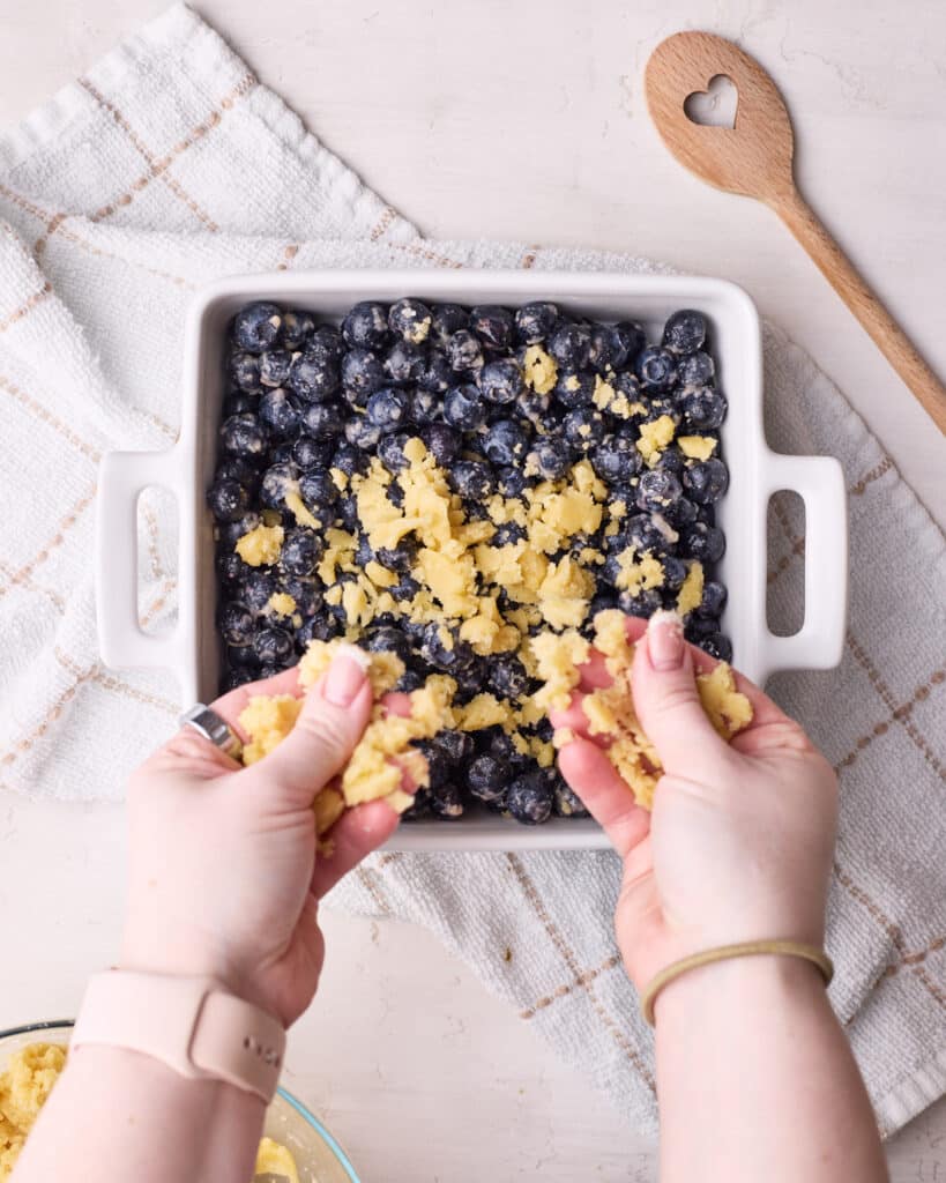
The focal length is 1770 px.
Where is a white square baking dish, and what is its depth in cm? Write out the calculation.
Location: (486, 289)
Edges: (102, 490), (841, 490)
Apparent size = 841 - 102 = 739 px
Physical size ≈ 27.3 cm
Depth = focal length · physical size / apparent size = 1770 · 27.3 / 739 = 65.4 cm
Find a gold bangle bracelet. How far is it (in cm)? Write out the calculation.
Location: (729, 954)
Edges: (641, 995), (824, 950)
Apparent size = √((824 - 641)² + (995 - 950)²) = 188 px
Physical size ≈ 5.9 cm
Depth = focal length · physical size / apparent size = 1770 · 5.9 / 188 = 55.5 cm
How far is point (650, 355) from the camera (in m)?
0.670
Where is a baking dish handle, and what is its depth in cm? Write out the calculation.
Location: (817, 562)
Edges: (812, 669), (814, 455)
Apparent size = √((814 - 812)² + (669 - 455)²) = 214 px
Physical size ≈ 7.8 cm
Depth = focal length · physical size / apparent size = 1770 · 7.8 / 214 = 64.5 cm
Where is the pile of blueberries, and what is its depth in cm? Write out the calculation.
Location: (481, 454)
Edges: (207, 497), (725, 476)
Apparent size = √((725 - 207)² + (497 - 476)²) = 518 px
Physical size ≈ 19.5 cm
Depth = focal length · physical size / apparent size = 1770 · 19.5 / 518 = 66.6 cm
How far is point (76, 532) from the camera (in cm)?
73.0
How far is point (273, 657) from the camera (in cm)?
66.2
